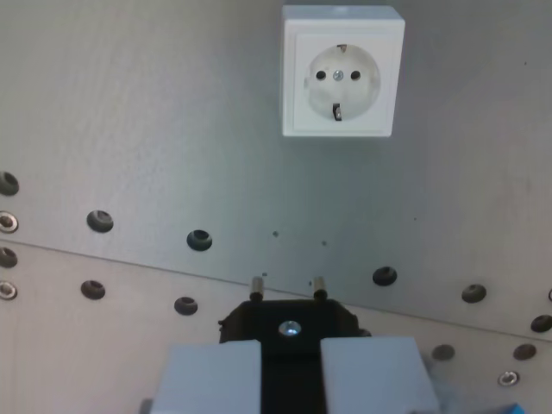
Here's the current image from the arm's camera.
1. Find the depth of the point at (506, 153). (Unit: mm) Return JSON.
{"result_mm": 344}
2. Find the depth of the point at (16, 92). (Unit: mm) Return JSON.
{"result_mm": 329}
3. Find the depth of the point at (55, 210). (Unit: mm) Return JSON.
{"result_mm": 366}
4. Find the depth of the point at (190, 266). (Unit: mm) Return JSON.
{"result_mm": 387}
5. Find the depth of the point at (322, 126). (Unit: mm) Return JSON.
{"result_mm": 282}
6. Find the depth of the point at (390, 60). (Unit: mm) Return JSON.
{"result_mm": 266}
